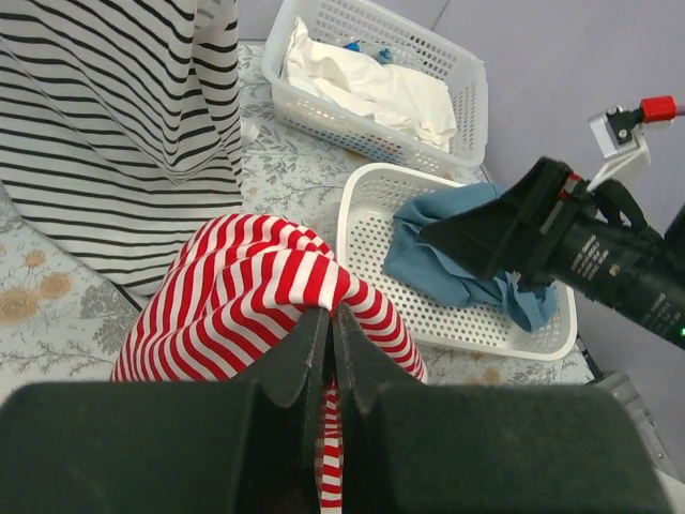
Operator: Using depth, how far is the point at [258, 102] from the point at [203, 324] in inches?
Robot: 22.7
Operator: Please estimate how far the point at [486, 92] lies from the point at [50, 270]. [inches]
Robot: 26.6
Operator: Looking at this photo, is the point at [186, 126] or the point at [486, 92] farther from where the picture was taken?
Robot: point at [486, 92]
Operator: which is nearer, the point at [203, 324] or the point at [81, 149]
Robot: point at [203, 324]
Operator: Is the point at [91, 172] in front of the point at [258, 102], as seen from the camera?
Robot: Yes.
